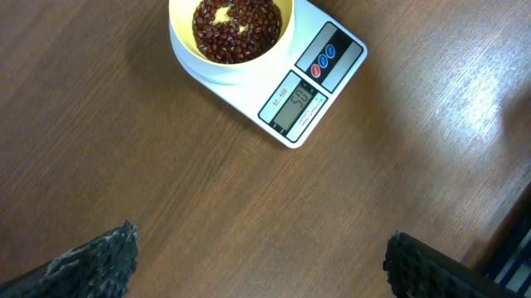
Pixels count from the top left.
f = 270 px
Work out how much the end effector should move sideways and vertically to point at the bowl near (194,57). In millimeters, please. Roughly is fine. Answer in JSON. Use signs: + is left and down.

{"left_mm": 68, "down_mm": -38}

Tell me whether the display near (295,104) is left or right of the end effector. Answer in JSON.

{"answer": "right"}

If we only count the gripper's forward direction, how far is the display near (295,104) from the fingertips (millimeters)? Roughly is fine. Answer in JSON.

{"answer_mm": 232}

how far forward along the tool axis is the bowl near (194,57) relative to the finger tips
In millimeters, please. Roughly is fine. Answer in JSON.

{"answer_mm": 197}

